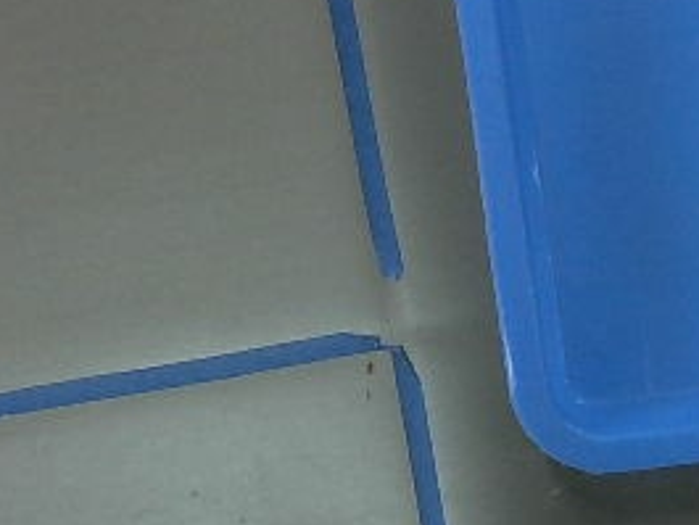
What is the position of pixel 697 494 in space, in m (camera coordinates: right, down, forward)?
(0.142, 0.095, 0.491)

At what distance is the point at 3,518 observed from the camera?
52.1 cm

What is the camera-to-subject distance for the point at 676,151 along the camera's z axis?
49.2 cm

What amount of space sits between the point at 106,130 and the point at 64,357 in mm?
97

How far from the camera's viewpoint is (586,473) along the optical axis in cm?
49.5

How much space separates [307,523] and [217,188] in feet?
0.47

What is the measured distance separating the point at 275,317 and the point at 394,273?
0.174 feet

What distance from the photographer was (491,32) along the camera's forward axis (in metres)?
0.47

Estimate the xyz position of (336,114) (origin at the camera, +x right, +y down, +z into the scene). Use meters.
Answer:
(-0.005, -0.061, 0.507)

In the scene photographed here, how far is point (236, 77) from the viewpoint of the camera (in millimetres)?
511

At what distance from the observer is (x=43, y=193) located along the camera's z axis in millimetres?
520

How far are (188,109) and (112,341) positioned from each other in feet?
0.34

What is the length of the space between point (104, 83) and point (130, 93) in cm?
1.2

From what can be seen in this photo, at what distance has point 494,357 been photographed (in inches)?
19.67

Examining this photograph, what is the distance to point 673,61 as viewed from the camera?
0.49 m

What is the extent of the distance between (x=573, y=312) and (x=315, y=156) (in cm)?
12.4

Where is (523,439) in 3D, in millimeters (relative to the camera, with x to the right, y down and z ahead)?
(72, 73, 498)

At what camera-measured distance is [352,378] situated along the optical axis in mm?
506
